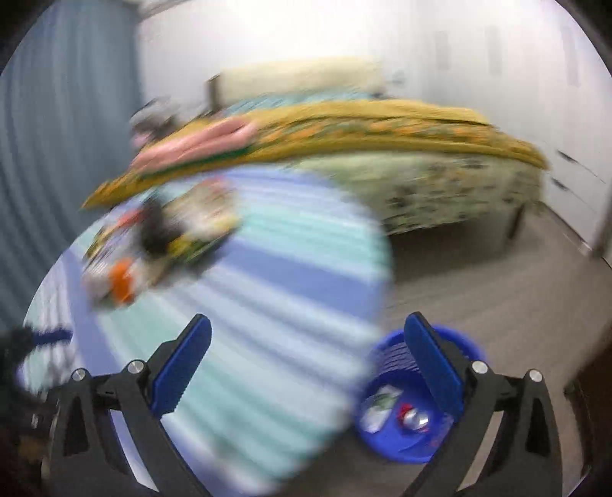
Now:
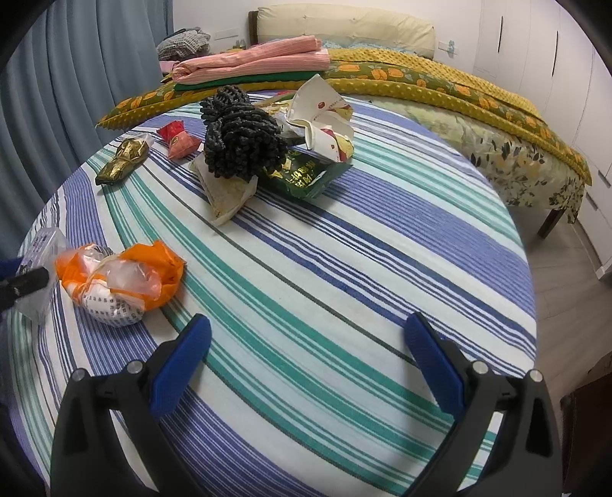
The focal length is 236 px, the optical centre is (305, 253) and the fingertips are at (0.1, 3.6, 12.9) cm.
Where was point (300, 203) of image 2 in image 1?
[191, 270]
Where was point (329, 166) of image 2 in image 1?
[209, 241]
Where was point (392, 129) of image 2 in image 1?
[293, 188]
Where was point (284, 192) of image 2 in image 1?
[184, 265]
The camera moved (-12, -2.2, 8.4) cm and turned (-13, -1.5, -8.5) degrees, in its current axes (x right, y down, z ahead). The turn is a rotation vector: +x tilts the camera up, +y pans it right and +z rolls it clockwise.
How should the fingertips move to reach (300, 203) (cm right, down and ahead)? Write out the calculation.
In image 1: (191, 270)
Lens distortion: too large to triangulate
Depth ≈ 17.1 cm
Right of the camera = (x - centre x) · depth / focal length = (300 - 305) · 17.1 / 236 = -0.4 cm
Down from the camera = (y - centre y) · depth / focal length = (203 - 253) · 17.1 / 236 = -3.6 cm
Offset = (right, down, depth) - fingertips = (-0.4, -3.6, 17.1) - (0.1, 3.6, 12.9) = (-0.5, -7.2, 4.2) cm
Between the fingers? no
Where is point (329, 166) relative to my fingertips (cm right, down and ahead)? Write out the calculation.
In image 1: (209, 241)
Lens distortion: too large to triangulate
Depth ≈ 17.2 cm
Right of the camera ≈ 1.9 cm
Down from the camera ≈ -6.7 cm
Offset = (right, down, depth) - fingertips = (1.9, -6.7, 17.2) - (0.1, 3.6, 12.9) = (1.8, -10.3, 4.3) cm
Between the fingers? no
